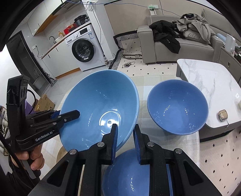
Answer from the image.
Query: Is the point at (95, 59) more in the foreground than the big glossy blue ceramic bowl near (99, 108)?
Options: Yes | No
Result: No
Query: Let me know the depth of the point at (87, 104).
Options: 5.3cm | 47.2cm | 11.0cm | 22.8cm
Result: 22.8cm
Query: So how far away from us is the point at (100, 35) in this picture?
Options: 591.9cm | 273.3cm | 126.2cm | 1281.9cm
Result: 126.2cm
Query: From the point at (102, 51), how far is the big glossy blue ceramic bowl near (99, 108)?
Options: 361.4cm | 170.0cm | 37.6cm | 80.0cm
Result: 170.0cm
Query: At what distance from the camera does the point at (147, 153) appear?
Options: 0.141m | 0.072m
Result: 0.072m
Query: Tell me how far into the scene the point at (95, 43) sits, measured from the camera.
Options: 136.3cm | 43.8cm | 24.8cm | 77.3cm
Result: 136.3cm
